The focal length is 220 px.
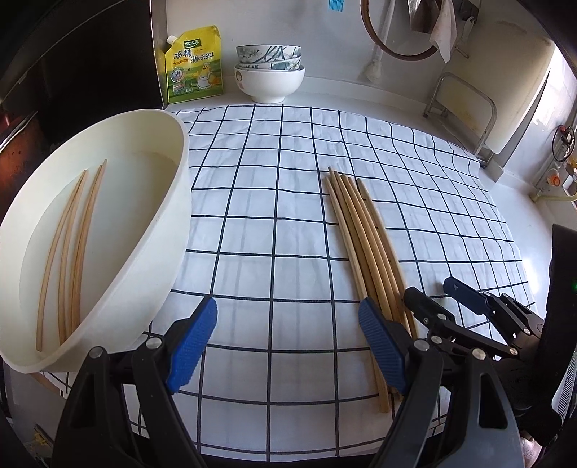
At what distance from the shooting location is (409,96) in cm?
42.2

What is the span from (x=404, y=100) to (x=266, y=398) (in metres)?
0.650

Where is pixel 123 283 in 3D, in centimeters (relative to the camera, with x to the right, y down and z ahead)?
(-7.6, 1.9, 8.0)

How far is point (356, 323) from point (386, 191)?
0.164 m

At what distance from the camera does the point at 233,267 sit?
173 millimetres

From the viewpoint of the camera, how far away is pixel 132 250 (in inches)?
5.84

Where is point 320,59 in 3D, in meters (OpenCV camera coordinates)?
(0.071, -0.404, 0.363)

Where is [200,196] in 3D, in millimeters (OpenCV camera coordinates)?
(-91, -47, 213)

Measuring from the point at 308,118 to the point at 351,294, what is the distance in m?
0.276

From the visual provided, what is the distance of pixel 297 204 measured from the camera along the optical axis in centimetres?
21.6

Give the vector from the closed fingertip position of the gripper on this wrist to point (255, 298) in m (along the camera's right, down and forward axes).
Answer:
(-0.024, 0.008, 0.030)

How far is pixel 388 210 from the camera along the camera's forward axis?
0.738 feet

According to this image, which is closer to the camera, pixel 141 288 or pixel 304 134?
pixel 141 288

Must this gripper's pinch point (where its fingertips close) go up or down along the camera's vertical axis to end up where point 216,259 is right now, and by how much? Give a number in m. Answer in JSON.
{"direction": "up", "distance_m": 0.020}

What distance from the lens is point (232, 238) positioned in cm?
18.8

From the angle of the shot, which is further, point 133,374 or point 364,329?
point 364,329

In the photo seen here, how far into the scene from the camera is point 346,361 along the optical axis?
13.8cm

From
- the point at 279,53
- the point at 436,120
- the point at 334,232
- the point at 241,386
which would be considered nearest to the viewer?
the point at 241,386

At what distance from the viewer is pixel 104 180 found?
18.7cm

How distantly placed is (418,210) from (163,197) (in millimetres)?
278

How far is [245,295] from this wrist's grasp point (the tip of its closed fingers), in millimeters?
44

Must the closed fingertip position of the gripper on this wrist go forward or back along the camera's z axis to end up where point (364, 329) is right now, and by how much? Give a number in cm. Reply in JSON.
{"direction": "back", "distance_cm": 2.7}

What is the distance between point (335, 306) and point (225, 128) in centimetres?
28.2

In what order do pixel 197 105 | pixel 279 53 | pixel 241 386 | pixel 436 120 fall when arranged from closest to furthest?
pixel 241 386, pixel 279 53, pixel 197 105, pixel 436 120

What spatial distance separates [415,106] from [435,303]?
1.861 feet

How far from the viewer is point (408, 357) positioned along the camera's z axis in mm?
65

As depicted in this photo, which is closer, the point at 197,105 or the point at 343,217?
the point at 343,217
